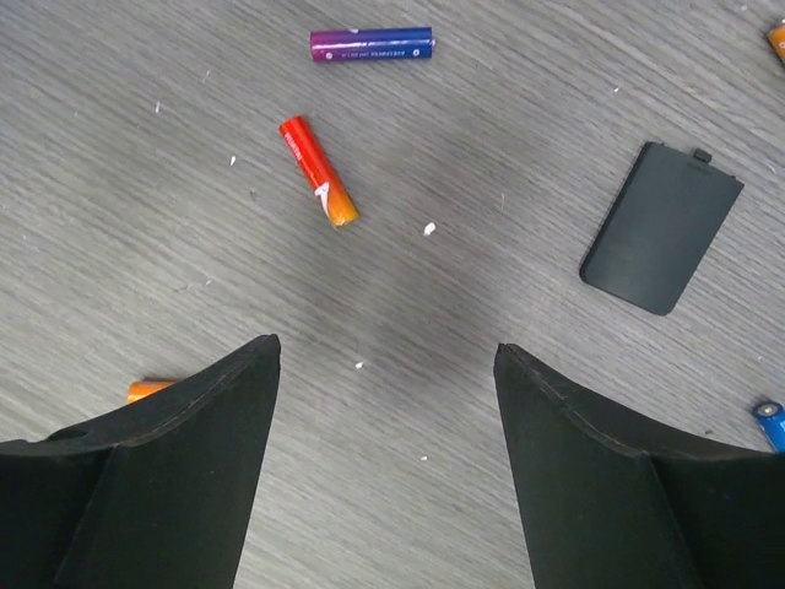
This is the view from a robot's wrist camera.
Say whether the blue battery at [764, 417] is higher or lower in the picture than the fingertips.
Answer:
lower
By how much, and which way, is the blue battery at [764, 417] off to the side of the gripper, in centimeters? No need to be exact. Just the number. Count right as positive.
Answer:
15
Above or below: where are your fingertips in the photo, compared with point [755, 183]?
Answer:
below
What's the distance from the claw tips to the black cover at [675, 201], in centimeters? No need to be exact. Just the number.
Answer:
12
